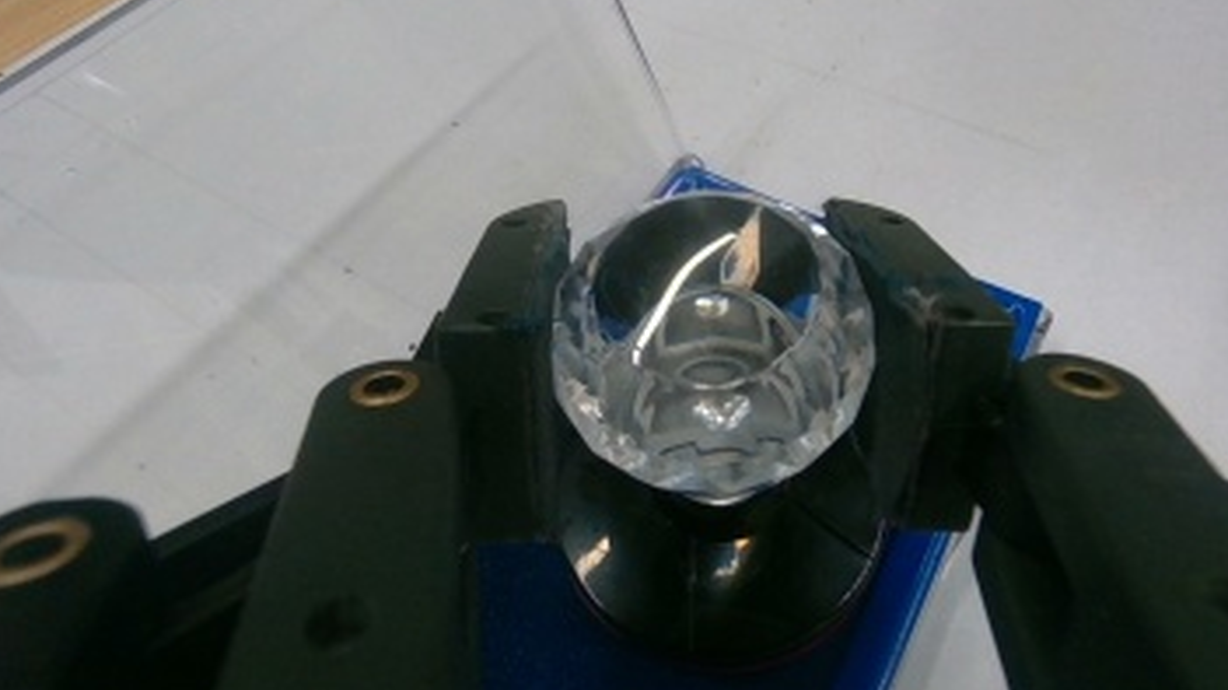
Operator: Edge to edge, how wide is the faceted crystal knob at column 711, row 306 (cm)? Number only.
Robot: 3.7
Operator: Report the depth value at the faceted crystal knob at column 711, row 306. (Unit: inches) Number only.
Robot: 3.5
